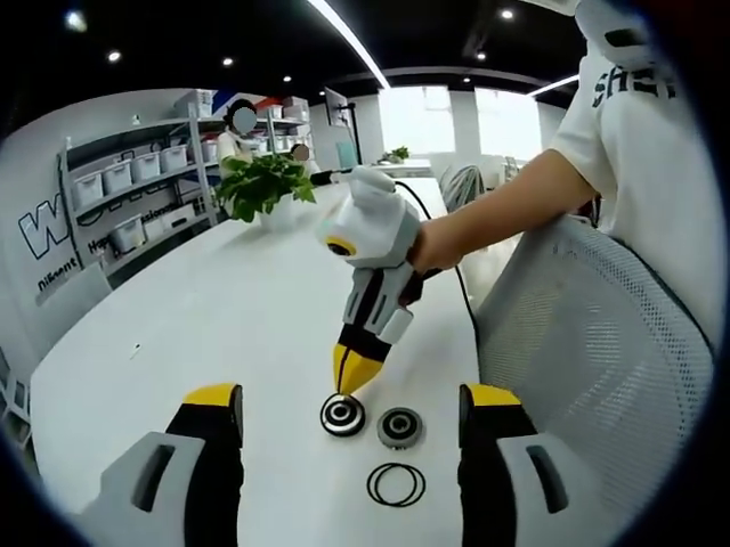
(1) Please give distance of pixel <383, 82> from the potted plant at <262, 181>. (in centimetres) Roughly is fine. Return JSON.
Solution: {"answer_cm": 506}
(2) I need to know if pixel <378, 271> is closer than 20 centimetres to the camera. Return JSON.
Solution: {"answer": false}
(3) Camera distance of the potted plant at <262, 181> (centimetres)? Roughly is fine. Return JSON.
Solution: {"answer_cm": 73}
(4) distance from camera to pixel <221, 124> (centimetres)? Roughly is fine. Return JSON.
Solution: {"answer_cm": 223}
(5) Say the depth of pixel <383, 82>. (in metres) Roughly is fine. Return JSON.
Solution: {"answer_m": 3.90}
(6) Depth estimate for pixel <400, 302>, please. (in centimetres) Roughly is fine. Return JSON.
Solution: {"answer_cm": 20}
